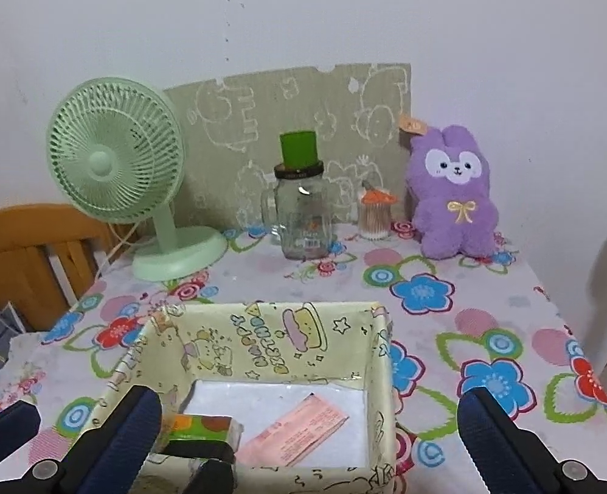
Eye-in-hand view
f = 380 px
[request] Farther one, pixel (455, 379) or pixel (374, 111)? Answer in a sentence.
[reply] Pixel (374, 111) is further away.
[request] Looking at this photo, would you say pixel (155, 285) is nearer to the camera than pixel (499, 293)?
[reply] nope
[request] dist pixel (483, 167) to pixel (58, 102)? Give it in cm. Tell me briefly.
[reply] Approximately 82.4 centimeters.
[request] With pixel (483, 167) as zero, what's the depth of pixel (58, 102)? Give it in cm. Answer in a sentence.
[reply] Depth difference is 9.4 centimeters.
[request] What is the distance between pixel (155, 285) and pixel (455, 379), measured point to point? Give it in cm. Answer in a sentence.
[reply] That's roughly 44.9 centimeters.
